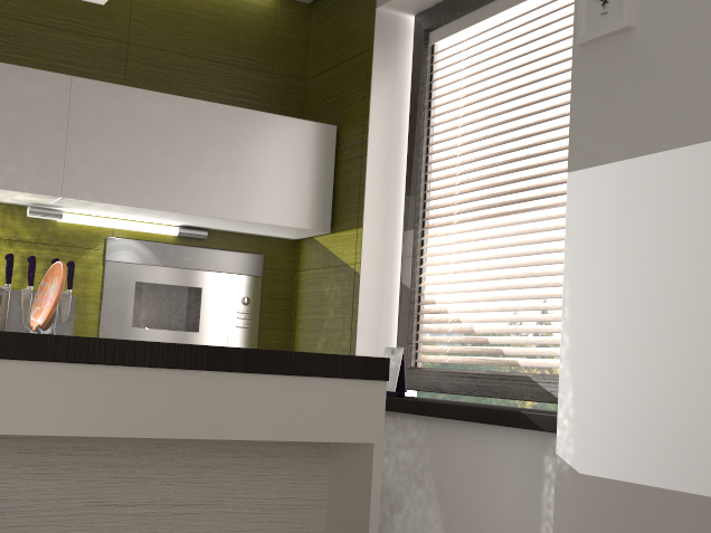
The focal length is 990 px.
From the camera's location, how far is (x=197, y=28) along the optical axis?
404cm

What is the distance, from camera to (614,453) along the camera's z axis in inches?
92.2

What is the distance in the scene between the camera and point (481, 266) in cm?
340

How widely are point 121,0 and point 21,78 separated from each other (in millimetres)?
705

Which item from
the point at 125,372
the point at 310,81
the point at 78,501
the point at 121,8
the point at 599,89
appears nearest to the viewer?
the point at 125,372

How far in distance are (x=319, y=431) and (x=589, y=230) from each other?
86 centimetres

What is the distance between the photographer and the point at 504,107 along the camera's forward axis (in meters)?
12.1

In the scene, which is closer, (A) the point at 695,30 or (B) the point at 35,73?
(A) the point at 695,30

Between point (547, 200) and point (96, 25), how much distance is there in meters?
8.66

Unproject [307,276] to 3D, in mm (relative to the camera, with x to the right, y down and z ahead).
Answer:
(-197, 42, 4081)

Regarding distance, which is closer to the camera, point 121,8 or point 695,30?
point 695,30

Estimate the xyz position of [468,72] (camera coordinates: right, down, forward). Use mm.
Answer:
(1380, -2372, 12187)

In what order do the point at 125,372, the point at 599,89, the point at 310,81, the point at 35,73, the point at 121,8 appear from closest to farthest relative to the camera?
the point at 125,372
the point at 599,89
the point at 35,73
the point at 121,8
the point at 310,81

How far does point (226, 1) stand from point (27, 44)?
85 cm

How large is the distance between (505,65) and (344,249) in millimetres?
8820

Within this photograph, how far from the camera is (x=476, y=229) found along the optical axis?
134 inches

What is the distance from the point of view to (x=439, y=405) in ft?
10.1

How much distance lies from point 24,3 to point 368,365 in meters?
2.29

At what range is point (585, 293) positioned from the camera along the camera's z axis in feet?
8.15

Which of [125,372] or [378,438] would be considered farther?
[378,438]

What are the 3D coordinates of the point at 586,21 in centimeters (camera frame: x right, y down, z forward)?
(59, -62, 256)

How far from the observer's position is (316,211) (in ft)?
12.7

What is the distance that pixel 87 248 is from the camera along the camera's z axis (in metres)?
3.77
